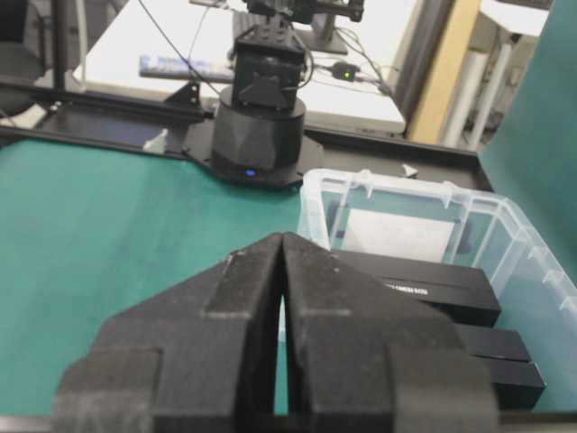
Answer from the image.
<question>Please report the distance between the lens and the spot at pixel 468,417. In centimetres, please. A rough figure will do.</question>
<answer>8 centimetres</answer>
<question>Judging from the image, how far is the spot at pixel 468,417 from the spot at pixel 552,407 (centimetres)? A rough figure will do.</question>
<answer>38 centimetres</answer>
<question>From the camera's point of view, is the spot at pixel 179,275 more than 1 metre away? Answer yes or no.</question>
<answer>no</answer>
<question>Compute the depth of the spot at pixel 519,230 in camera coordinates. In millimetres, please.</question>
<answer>470 millimetres</answer>
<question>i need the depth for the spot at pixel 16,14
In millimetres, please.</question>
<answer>1722 millimetres</answer>
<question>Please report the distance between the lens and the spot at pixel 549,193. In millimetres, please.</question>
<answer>664 millimetres</answer>
